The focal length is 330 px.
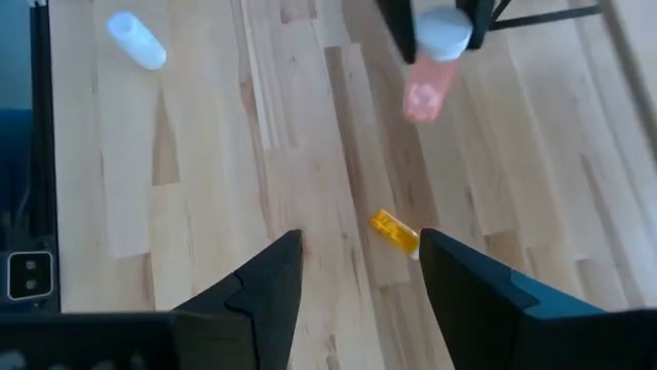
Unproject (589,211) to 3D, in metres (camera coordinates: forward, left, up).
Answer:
(0.369, -0.287, -0.030)

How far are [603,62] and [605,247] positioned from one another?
222 mm

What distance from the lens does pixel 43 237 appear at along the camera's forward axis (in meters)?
0.341

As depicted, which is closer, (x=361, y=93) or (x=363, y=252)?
(x=363, y=252)

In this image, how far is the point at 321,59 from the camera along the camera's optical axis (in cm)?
39.1

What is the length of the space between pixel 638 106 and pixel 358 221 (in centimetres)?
36.1

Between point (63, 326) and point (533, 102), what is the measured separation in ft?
1.492

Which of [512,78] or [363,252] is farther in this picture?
[512,78]

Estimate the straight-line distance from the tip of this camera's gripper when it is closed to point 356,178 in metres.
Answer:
0.261

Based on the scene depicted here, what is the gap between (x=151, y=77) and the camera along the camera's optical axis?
382 mm

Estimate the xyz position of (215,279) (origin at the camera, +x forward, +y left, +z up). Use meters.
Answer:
(0.346, 0.125, -0.099)

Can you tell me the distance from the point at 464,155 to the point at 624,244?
20.1 cm

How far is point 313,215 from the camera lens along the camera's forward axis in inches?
14.18

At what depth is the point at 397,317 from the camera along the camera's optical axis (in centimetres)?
34.5

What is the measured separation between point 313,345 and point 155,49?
359mm

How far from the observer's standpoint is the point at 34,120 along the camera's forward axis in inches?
14.53

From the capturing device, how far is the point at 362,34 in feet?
1.304

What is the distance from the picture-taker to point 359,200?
1.195ft

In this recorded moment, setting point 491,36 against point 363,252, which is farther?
point 491,36

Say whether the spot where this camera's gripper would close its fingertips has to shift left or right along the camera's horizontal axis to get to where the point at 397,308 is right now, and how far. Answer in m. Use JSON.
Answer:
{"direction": "right", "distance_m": 0.055}

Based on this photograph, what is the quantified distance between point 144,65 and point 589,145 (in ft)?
1.708

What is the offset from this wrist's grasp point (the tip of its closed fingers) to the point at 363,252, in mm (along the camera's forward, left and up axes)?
(246, -21, -54)

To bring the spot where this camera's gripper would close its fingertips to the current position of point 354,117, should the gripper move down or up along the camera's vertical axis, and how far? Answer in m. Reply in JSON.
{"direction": "up", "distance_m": 0.095}

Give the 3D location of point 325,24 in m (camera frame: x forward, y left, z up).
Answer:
(0.399, 0.011, 0.193)

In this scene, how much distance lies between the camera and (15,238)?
1.034ft
